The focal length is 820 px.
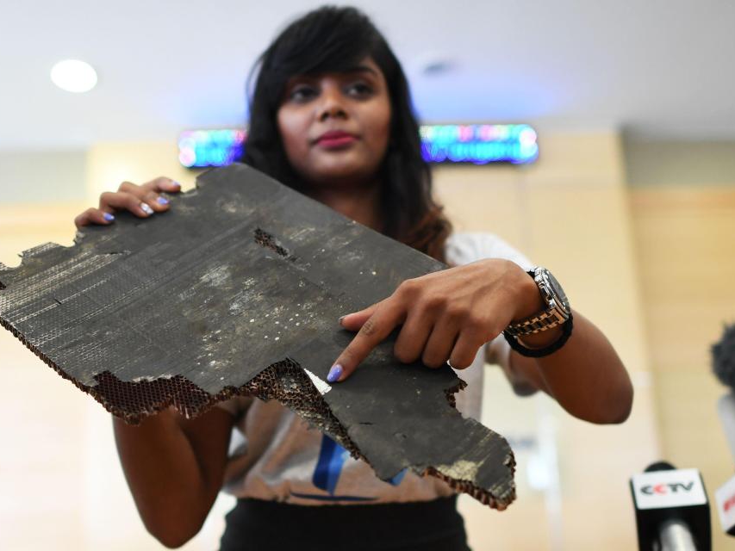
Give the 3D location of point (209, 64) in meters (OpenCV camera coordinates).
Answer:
(-0.61, -0.82, 3.18)

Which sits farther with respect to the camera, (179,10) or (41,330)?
(179,10)

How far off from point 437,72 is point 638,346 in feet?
4.59

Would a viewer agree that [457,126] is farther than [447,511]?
Yes

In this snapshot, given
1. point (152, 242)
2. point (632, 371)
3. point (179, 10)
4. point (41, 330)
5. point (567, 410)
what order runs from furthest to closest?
point (632, 371), point (179, 10), point (567, 410), point (152, 242), point (41, 330)

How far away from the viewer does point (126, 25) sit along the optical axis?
2890mm

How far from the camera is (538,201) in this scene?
362cm

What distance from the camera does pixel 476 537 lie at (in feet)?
10.3

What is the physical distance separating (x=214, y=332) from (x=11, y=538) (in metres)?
3.06

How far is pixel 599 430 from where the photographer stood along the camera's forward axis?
3.26 m

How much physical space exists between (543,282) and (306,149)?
0.53 metres

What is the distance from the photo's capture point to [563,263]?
353cm

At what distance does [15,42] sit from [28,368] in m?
1.36

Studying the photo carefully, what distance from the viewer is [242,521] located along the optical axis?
1.08m

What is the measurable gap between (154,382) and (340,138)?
22.9 inches

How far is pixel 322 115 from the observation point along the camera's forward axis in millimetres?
1162

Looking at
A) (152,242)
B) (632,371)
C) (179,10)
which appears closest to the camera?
(152,242)

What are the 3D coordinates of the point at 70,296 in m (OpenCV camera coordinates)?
(-0.28, 0.02, 0.77)

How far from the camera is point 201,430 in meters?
1.09

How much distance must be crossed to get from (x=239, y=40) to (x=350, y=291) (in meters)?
2.48

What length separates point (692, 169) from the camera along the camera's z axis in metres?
3.90

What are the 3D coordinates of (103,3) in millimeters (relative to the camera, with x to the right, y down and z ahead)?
(-892, -922, 2769)

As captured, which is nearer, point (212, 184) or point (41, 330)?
point (41, 330)
